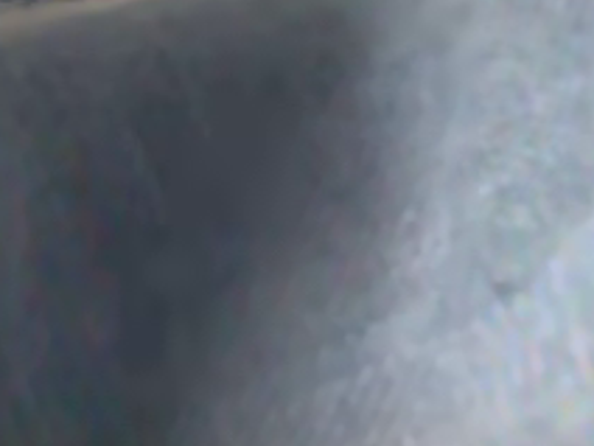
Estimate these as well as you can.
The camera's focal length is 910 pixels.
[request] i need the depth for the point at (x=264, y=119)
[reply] 72 millimeters.
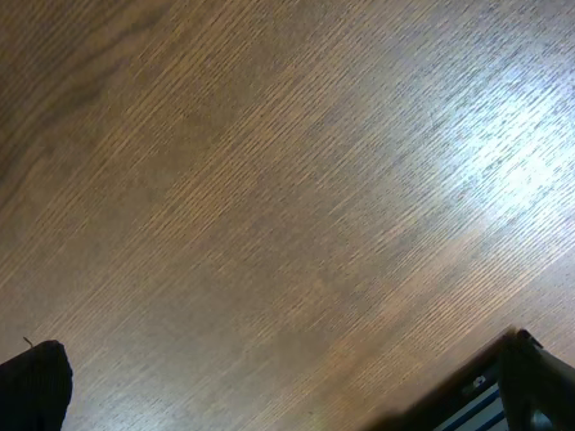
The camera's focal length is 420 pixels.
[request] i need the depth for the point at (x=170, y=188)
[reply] 248 millimeters.
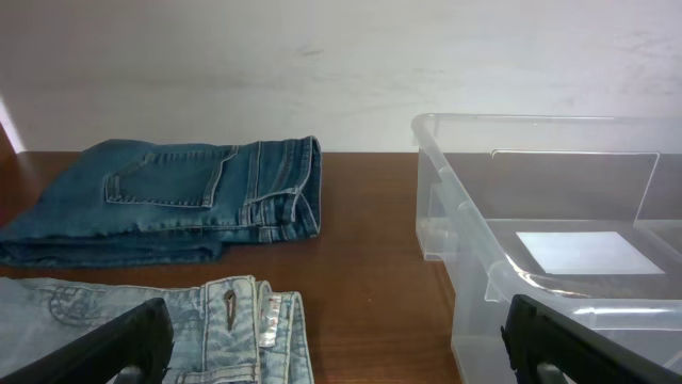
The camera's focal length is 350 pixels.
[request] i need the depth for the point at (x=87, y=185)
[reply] 427 millimeters.
